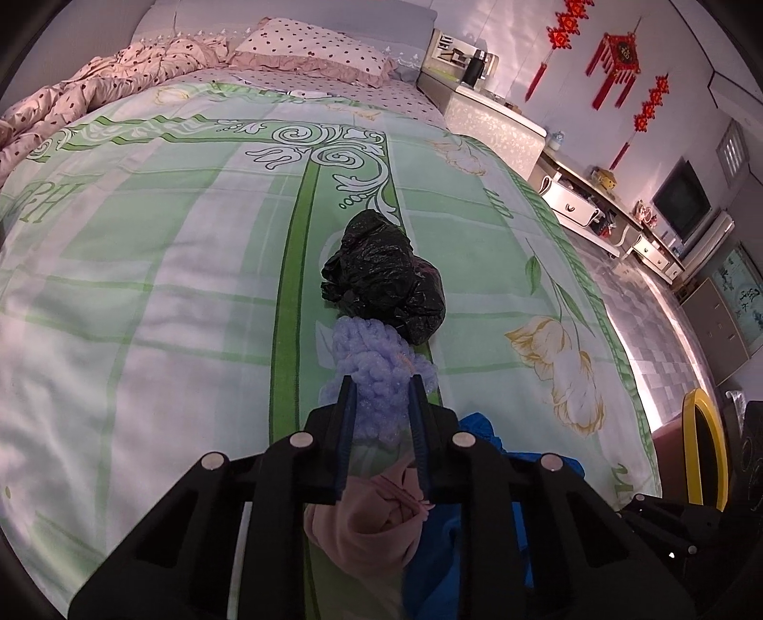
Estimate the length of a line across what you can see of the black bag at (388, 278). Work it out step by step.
True size: about 7.0 cm
Edges: (338, 250), (445, 310)
Size in the image = sqrt((445 - 338)^2 + (310 - 250)^2) = 123 px
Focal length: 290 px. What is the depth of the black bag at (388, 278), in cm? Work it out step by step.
Depth = focal length * true size / size in the image = 290 * 7.0 / 123 = 16.5 cm
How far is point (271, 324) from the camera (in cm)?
17.1
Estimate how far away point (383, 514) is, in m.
0.09
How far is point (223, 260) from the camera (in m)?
0.19
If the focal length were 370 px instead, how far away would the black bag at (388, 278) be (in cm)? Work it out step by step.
Depth = focal length * true size / size in the image = 370 * 7.0 / 123 = 21.1 cm
